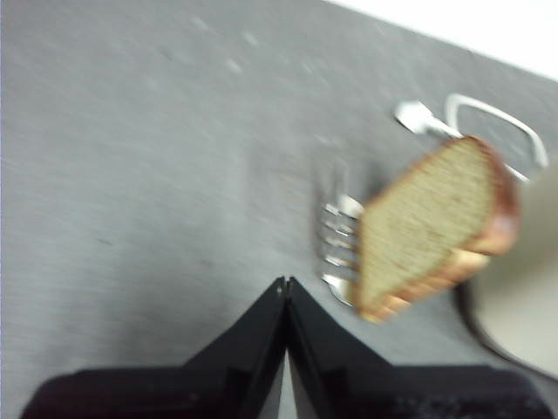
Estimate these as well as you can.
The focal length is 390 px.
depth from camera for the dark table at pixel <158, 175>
The camera is 13.3 inches from the dark table at pixel <158, 175>.
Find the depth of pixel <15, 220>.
10.8 inches.
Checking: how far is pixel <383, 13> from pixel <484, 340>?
approx 22.8 inches
